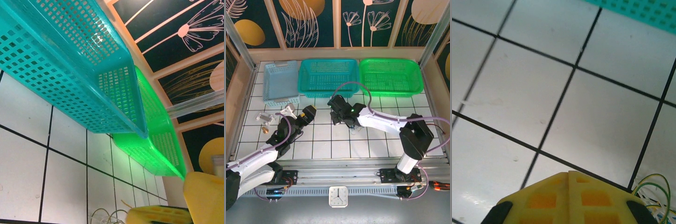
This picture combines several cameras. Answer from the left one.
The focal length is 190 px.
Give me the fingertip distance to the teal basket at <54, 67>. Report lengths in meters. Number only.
0.166

